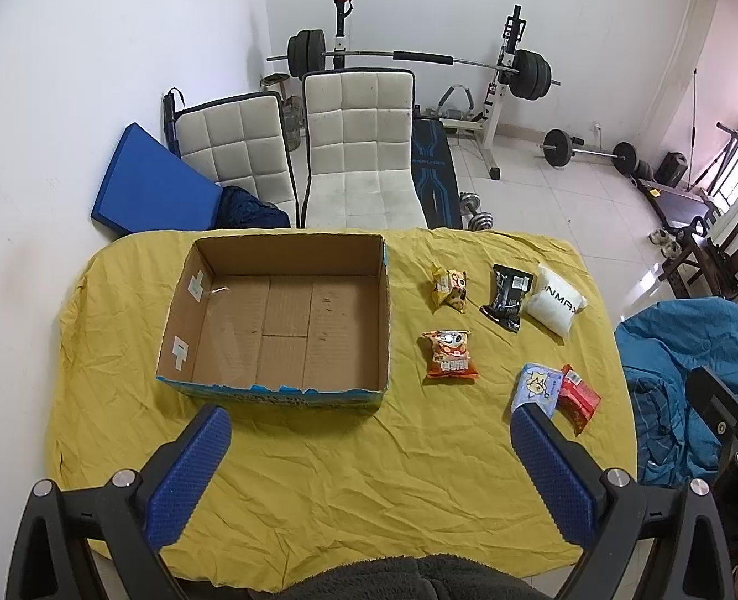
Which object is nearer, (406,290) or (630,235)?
(406,290)

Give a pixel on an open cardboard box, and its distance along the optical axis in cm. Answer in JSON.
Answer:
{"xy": [279, 317], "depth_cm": 57.6}

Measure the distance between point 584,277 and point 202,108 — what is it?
1183 millimetres

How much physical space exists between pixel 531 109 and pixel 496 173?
0.724 meters

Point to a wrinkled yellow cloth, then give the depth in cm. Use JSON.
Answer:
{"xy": [346, 461], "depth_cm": 45.8}

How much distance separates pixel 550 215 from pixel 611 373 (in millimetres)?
1577

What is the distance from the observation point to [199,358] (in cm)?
53.0

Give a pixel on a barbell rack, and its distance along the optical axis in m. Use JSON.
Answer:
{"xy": [424, 58], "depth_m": 1.499}

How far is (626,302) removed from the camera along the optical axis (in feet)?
4.935

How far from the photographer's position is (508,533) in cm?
39.6

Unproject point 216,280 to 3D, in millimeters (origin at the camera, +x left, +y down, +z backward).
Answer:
(293, -38, -607)

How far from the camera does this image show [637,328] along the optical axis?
0.845m

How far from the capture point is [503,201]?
1.844 meters

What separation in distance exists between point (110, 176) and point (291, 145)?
146.1cm

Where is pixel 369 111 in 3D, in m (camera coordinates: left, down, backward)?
(-0.002, -0.674, -1.081)

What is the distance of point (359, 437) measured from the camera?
1.569 feet

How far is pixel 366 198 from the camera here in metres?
1.195

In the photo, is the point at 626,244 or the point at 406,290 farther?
the point at 626,244

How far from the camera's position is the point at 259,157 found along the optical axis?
1.029 m
